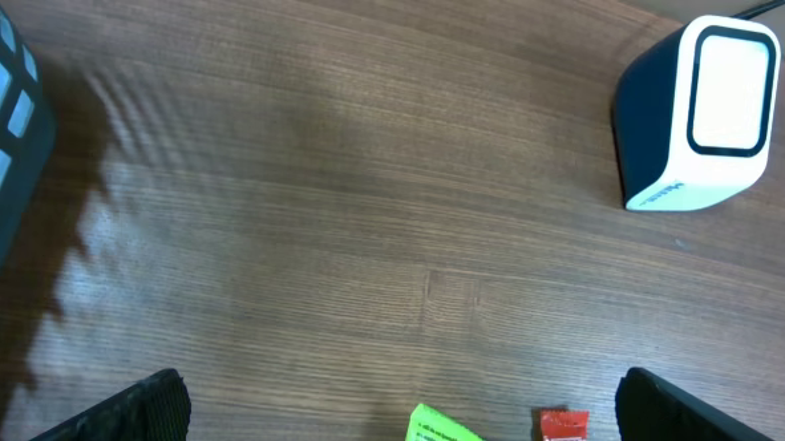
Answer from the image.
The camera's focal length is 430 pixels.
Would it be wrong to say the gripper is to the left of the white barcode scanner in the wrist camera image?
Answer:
No
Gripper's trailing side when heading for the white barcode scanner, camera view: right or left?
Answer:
Left
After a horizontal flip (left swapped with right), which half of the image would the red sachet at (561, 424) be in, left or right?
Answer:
Left
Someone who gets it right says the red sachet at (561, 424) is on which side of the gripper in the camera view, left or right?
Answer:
Right
